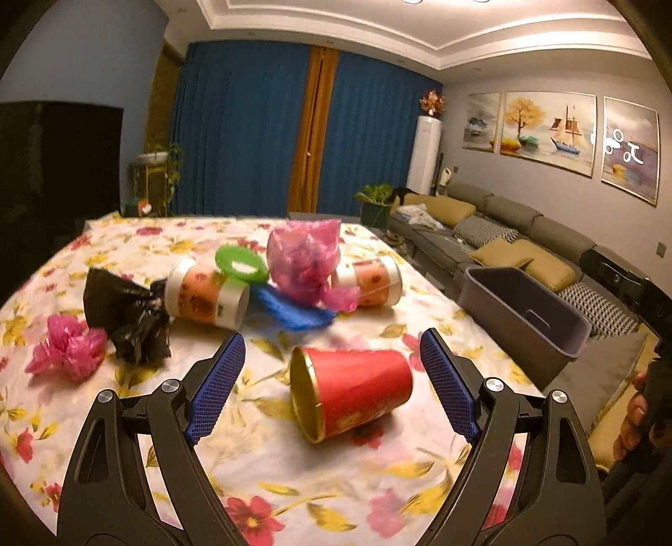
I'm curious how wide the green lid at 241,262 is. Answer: 34 mm.
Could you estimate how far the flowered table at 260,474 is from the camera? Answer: 122 mm.
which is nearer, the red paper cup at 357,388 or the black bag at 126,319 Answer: The red paper cup.
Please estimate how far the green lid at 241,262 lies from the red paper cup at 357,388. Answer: 161 mm.
